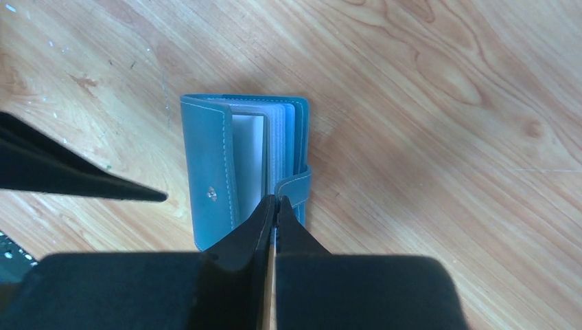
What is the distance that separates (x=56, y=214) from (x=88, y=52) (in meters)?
0.156

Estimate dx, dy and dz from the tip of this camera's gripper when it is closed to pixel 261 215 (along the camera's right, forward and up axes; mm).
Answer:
(-5, -36, 0)

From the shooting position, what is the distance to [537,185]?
0.167 meters

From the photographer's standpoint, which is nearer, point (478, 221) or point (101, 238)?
point (478, 221)

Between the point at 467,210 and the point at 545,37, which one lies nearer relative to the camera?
the point at 545,37

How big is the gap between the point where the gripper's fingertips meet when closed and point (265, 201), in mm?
17

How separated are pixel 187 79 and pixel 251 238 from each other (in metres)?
0.148

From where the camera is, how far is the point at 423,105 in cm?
16.9

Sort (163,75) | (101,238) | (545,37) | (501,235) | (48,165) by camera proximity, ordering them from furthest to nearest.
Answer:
(101,238) > (163,75) > (501,235) > (545,37) > (48,165)

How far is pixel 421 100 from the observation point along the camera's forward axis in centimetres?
16.8

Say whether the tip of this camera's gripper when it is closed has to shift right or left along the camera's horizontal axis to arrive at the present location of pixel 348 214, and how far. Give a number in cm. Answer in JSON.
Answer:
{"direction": "right", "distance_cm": 4.7}

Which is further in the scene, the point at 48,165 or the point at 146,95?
the point at 146,95

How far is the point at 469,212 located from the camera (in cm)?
18.1

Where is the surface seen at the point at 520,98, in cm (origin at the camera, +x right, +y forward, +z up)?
(12.4, 15.6, 3.5)

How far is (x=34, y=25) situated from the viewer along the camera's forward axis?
215mm

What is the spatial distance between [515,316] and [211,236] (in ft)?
0.675

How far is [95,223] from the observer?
0.262m

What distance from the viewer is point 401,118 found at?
17.4 centimetres

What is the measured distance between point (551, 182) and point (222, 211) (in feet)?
0.610

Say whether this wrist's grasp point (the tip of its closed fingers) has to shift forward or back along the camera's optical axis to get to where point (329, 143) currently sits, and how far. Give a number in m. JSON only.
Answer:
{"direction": "forward", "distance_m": 0.040}

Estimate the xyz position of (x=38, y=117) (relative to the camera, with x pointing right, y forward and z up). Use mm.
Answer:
(-206, 241, 38)

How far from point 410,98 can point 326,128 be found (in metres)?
0.052

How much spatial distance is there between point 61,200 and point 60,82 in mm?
107

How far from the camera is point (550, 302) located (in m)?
0.185

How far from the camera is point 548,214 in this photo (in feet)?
0.557

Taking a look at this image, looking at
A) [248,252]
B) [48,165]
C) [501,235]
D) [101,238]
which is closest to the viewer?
[248,252]

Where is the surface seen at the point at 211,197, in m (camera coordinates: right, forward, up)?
(-0.045, 0.170, -0.020)
